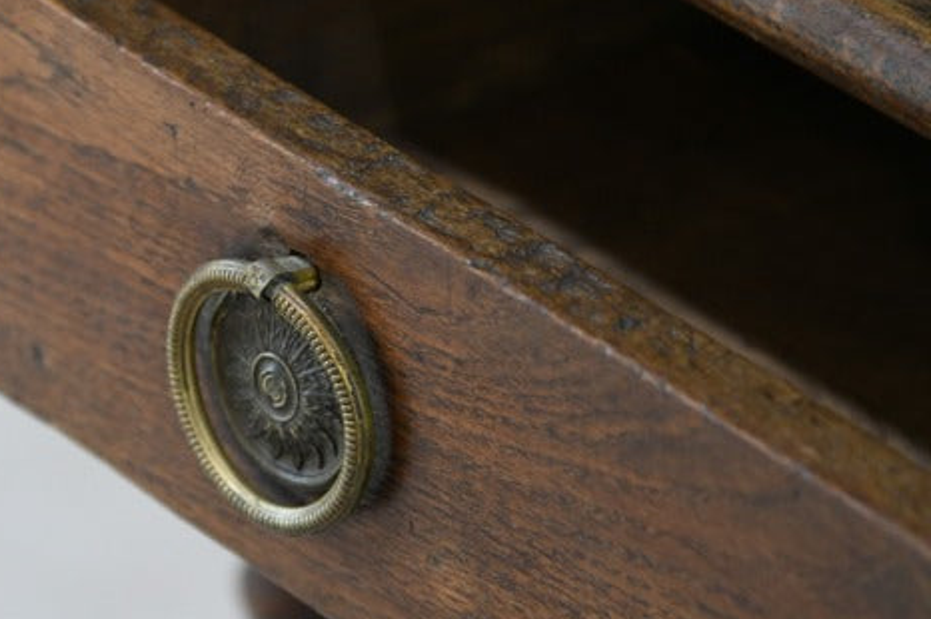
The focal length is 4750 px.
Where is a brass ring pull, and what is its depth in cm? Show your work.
Location: (274, 392)
Edges: (222, 260), (328, 528)
Size in pixels = √((328 − 222)² + (528 − 260)²) = 288 px
Physical size ≈ 5.2 cm
Distance = focal length × physical size / size in pixels = 4750 × 5.2 / 288 = 85.8 cm
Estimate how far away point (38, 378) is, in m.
0.92
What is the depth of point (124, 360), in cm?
89.7
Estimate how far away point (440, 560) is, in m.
0.85
